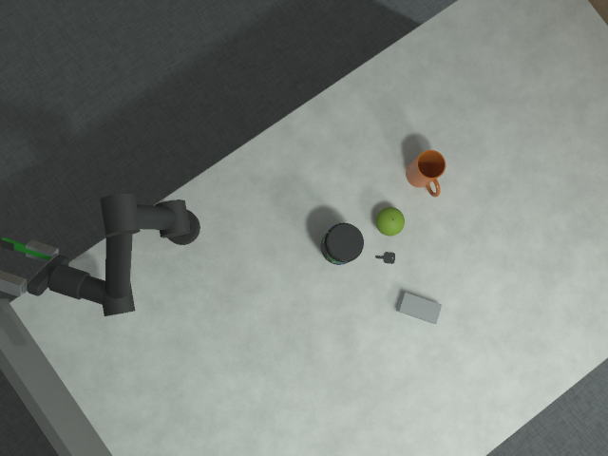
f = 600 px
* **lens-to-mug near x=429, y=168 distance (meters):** 1.44
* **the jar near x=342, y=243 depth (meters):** 1.28
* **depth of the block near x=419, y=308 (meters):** 1.37
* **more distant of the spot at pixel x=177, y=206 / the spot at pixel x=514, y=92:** spot at pixel x=514, y=92
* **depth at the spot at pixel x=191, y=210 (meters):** 1.39
